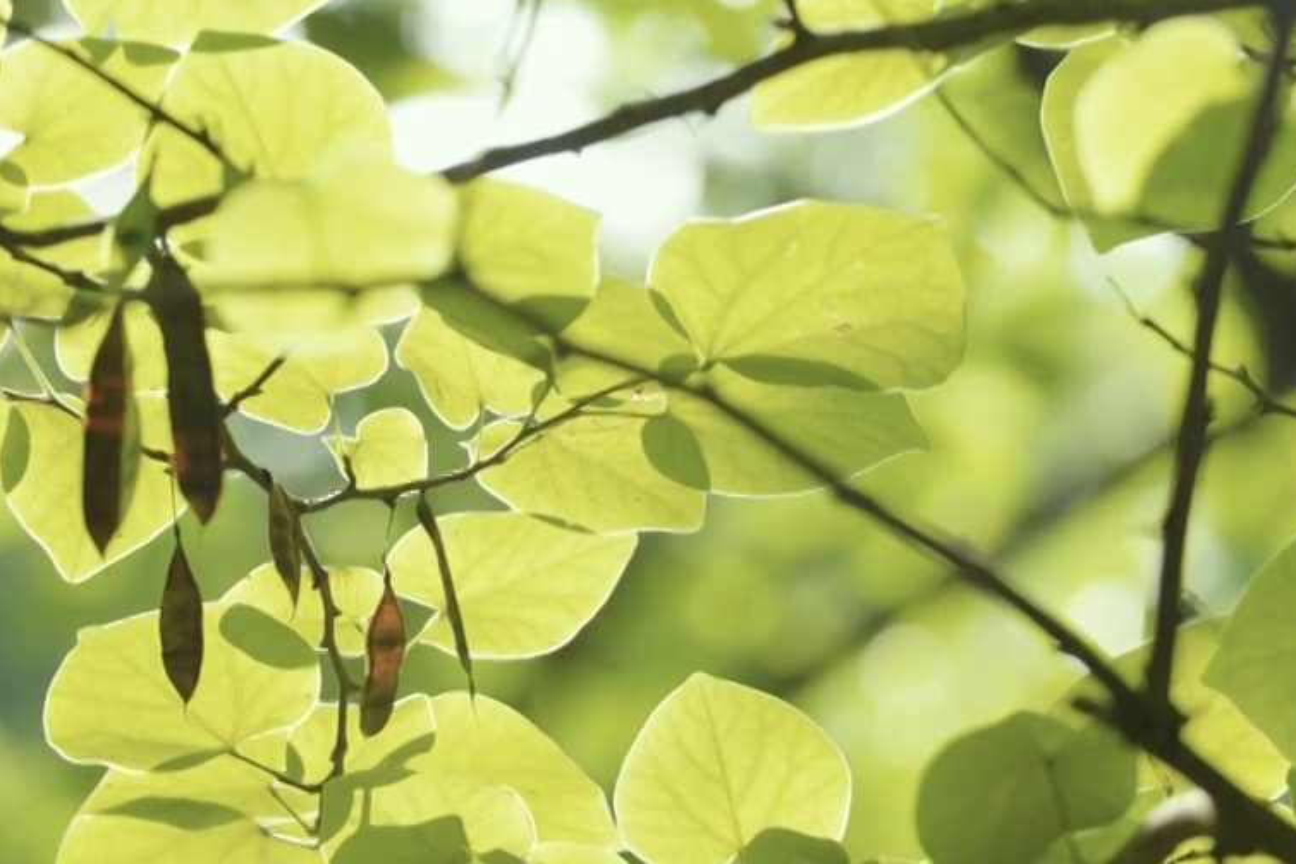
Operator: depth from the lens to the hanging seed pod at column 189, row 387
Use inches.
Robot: 24.3 inches
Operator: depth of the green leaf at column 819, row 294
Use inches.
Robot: 26.7 inches
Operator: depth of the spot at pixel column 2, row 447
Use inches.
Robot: 30.0 inches
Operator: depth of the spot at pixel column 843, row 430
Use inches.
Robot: 27.7 inches
